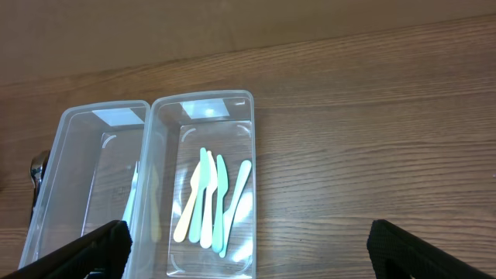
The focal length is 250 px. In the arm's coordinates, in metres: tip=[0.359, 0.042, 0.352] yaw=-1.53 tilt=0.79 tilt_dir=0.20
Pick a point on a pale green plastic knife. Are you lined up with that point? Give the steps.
Pale green plastic knife: at (222, 181)
Going straight down, the gripper lands at: (280, 231)
Gap right in the image: about -0.104 m
Gap up in the image: about 0.087 m
Image right, in the arm's axes = (cos(yaw), sin(yaw)) = (cos(-1.53), sin(-1.53)) = (0.041, -0.999)
Image up, in the arm's axes = (-sin(yaw), cos(yaw)) = (0.999, 0.041)
Move = gap right * image right + gap up * image up = -0.104 * (0.041, -0.999) + 0.087 * (0.999, 0.041) = (0.083, 0.107) m
Target = tip + move = (0.359, 0.042) + (0.083, 0.107) = (0.442, 0.149) m
Length of the move = sqrt(0.083^2 + 0.107^2) = 0.135 m
Lined up (within 0.02 m)? 0.135 >= 0.02, so no
